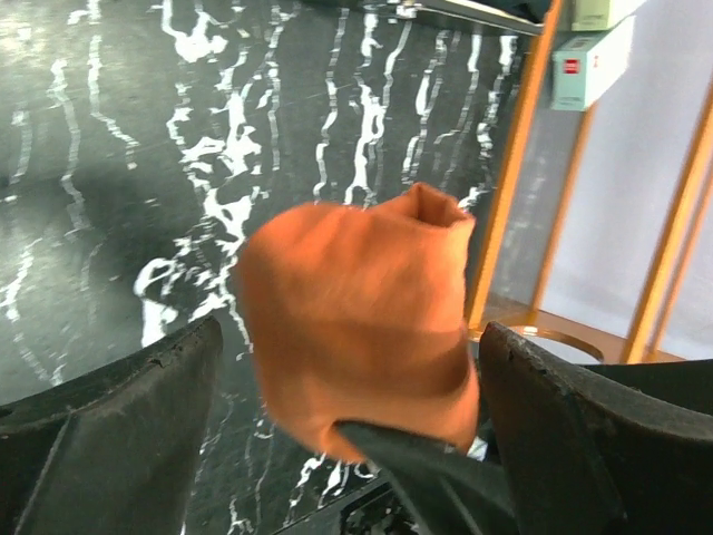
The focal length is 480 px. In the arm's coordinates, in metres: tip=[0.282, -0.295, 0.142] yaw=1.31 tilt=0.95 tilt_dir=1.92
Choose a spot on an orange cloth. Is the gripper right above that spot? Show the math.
Orange cloth: pixel (350, 272)
Where the gripper would land: (348, 329)
Offset right in the image ≈ -0.017 m
Offset up in the image ≈ 0.029 m
Image right, in the arm's axes = (cos(yaw), sin(yaw)) = (cos(1.31), sin(1.31)) = (0.258, 0.966)
Image up, in the arm's axes = (-sin(yaw), cos(yaw)) = (-0.966, 0.258)
Move = offset right × image right + offset up × image up = -0.017 × (0.258, 0.966) + 0.029 × (-0.966, 0.258) = (-0.032, -0.009) m
New position = tip + move = (0.282, -0.295) + (-0.032, -0.009) = (0.250, -0.304) m
Distance to move = √((-0.032)² + (-0.009)²) = 0.033 m
Lined up (within 0.02 m)? 0.033 ≥ 0.02, so no
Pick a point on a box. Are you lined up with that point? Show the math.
Box: pixel (589, 60)
Where the gripper would land: (348, 329)
Offset right in the image ≈ 0.400 m
Offset up in the image ≈ 0.085 m
Image right, in the arm's axes = (cos(yaw), sin(yaw)) = (cos(1.31), sin(1.31)) = (0.258, 0.966)
Image up, in the arm's axes = (-sin(yaw), cos(yaw)) = (-0.966, 0.258)
Move = offset right × image right + offset up × image up = 0.400 × (0.258, 0.966) + 0.085 × (-0.966, 0.258) = (0.021, 0.408) m
New position = tip + move = (0.282, -0.295) + (0.021, 0.408) = (0.303, 0.113) m
Distance to move = √(0.021² + 0.408²) = 0.409 m
Lined up (within 0.02 m)? 0.409 ≥ 0.02, so no
